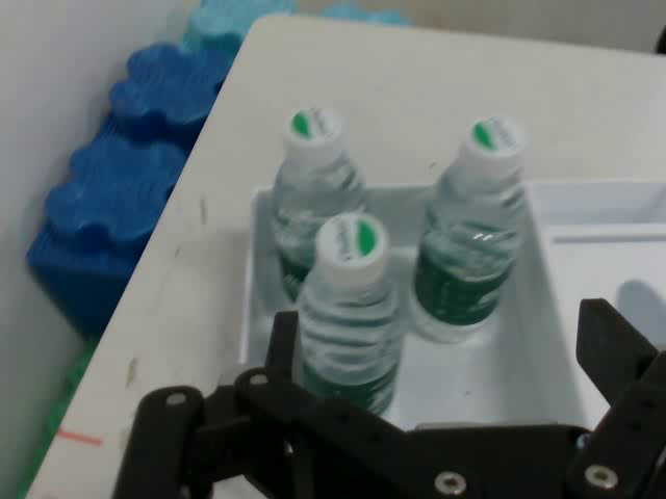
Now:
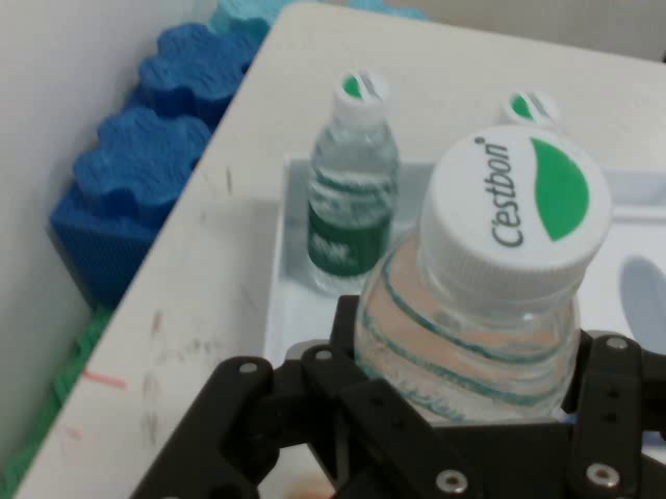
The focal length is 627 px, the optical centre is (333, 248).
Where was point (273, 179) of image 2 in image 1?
[249, 206]
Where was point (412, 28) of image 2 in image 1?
[390, 31]
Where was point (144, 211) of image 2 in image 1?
[120, 245]
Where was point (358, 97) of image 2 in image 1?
[309, 137]
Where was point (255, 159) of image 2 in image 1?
[230, 185]
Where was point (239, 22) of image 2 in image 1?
[212, 38]
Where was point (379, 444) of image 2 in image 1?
on the gripper
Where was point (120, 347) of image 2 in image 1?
[94, 400]
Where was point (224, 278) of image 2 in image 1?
[200, 317]
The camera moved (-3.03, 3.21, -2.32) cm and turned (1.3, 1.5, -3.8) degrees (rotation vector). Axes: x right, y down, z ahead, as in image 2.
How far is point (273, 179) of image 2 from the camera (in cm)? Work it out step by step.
In image 1: (249, 206)
Lens distortion: small
With the camera's turn undone = (249, 206) rotated by (-1.3, -1.5, 3.8) degrees = (235, 214)
Parallax in x = 235 - 273 = -38 px
Pixels from centre = 235 - 333 = -98 px
Depth = (focal length * move right - pixels from centre * move ahead) / parallax = (627 * (-3.03) - (-98) * (-2.32)) / (-38) = (-1899.81 - 227.36) / (-38) = -2127.17 / (-38) = 56.0 cm
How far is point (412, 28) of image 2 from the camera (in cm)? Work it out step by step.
In image 1: (390, 31)
Lens distortion: small
With the camera's turn undone = (390, 31) rotated by (-1.3, -1.5, 3.8) degrees = (387, 51)
Parallax in x = 387 - 412 = -25 px
Pixels from centre = 387 - 333 = 54 px
Depth = (focal length * move right - pixels from centre * move ahead) / parallax = (627 * (-3.03) - 54 * (-2.32)) / (-25) = (-1899.81 - (-125.28)) / (-25) = -1774.53 / (-25) = 71.0 cm
